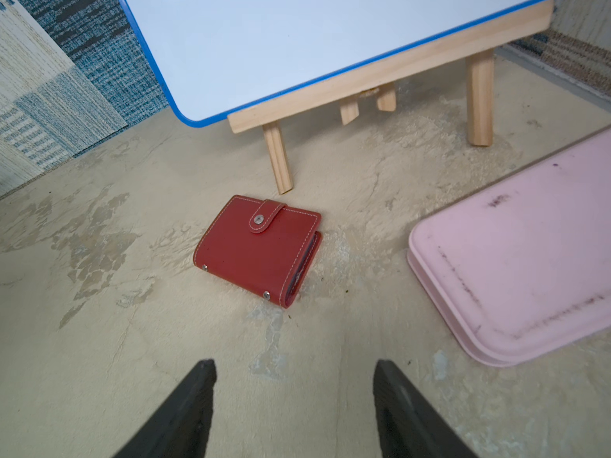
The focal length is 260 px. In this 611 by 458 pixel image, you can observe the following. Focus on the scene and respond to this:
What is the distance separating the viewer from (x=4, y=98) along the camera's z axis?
42.6 centimetres

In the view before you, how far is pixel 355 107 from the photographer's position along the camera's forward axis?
22.1cm

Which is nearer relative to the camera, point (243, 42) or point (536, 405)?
point (536, 405)

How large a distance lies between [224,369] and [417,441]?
0.172 meters

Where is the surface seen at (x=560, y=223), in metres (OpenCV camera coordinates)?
(0.148, -0.003, 0.160)

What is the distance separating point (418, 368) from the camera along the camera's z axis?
16.9 centimetres

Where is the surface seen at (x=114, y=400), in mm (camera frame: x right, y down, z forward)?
(-161, 134, 215)

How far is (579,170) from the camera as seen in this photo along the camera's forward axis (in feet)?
0.566

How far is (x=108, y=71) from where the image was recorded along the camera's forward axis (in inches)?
17.46

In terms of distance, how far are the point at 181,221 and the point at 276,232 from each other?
5.50 inches

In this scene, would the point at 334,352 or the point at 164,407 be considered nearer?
the point at 164,407

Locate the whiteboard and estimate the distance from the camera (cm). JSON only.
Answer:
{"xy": [309, 43], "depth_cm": 19.7}

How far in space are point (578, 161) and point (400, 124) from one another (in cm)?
14.4

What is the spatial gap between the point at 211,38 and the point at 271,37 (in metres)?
0.047

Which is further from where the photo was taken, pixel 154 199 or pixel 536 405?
pixel 154 199

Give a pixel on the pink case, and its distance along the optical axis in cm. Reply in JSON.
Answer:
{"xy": [552, 247], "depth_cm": 15.5}

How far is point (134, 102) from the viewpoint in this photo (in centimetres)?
48.5

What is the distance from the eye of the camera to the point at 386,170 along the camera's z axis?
0.839ft

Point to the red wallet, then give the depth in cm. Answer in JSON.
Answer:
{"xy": [255, 248], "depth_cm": 22.9}

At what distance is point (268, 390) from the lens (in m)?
0.186
